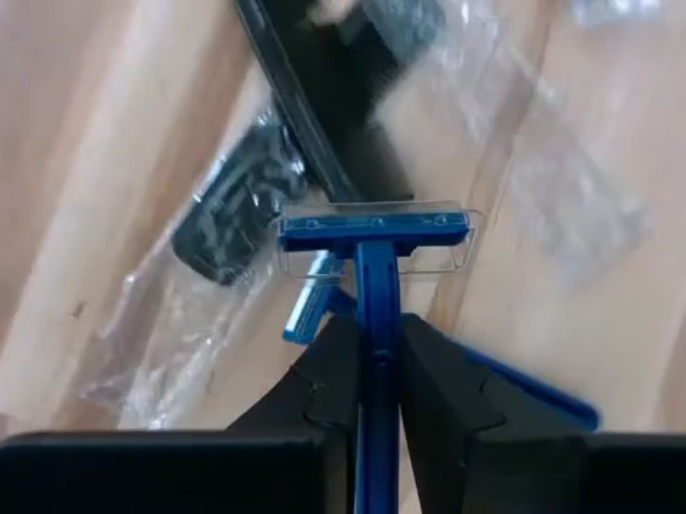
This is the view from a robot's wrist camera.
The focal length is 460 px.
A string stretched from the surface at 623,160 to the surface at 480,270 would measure 2.7 in.
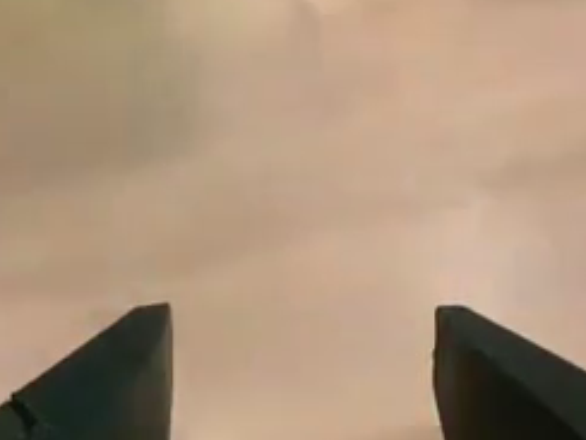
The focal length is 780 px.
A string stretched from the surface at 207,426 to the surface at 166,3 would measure 5.2 in.
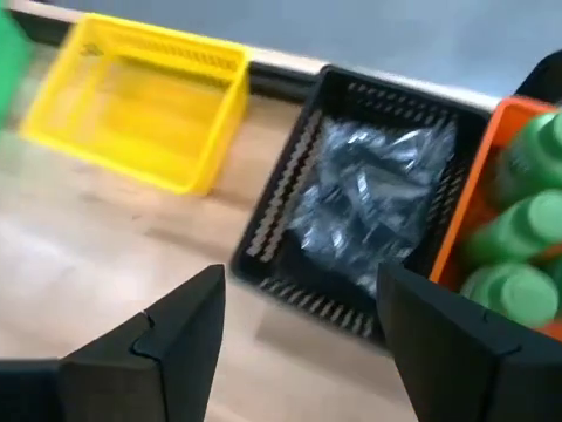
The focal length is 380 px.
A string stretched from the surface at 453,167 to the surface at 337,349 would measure 5.6 in.
